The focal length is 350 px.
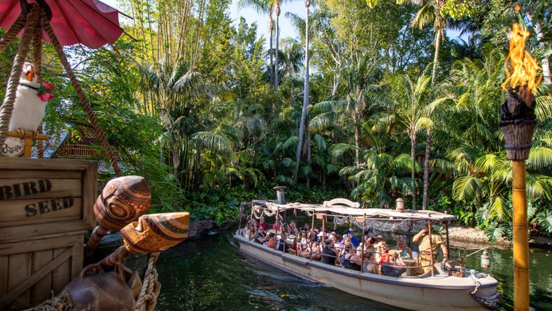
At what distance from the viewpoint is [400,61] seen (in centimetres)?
3184

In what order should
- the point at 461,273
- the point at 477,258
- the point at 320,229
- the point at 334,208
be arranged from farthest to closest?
the point at 320,229 → the point at 477,258 → the point at 334,208 → the point at 461,273

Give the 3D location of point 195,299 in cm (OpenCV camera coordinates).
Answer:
(-246, 438, 1061)

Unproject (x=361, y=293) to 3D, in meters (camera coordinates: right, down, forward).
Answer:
(2.54, 4.09, 10.50)

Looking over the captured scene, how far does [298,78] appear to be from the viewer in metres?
37.6

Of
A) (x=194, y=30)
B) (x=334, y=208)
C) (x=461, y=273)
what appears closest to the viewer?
(x=461, y=273)

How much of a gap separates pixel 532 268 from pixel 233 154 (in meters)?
13.9

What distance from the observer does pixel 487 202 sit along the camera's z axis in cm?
1785

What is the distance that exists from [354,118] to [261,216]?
12849mm

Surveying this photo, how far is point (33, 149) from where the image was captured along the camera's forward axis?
19.9 ft

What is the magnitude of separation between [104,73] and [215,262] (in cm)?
925

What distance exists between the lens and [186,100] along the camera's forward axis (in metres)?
19.4

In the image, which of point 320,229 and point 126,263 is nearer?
point 126,263

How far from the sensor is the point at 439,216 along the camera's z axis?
384 inches

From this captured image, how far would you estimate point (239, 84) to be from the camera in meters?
30.8

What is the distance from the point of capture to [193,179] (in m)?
21.8

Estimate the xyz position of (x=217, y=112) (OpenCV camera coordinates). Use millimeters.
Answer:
(-3471, -2522, 20789)

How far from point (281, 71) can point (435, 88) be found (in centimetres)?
2319

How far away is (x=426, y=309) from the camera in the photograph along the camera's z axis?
31.2 ft

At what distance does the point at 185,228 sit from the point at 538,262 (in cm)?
1711

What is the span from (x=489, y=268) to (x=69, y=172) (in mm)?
15431

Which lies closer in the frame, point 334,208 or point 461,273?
point 461,273

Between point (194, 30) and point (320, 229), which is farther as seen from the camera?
point (194, 30)
